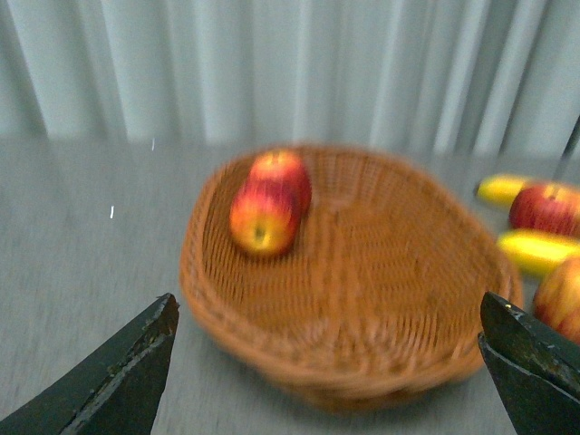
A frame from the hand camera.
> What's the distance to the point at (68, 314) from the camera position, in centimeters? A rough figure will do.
Depth: 29 centimeters.
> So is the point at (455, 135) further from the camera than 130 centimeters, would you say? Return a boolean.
false
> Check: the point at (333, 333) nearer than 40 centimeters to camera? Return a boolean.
true
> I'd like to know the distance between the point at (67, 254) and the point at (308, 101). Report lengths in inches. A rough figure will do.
Looks like 17 inches.
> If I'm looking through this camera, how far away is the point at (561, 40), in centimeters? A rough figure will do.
Roughly 57 centimeters.
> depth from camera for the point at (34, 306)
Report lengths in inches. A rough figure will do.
Looks like 12 inches.
